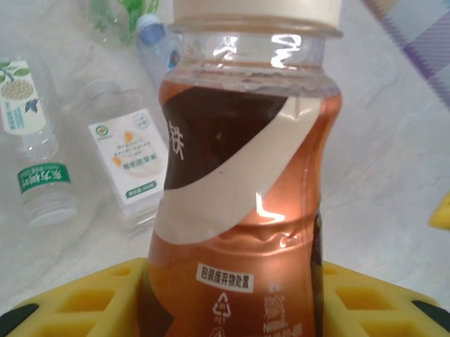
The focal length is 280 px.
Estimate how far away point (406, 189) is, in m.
0.43
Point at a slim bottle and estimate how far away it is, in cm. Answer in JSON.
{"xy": [250, 102], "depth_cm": 5.2}
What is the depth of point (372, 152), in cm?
43.9
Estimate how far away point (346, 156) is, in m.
0.42
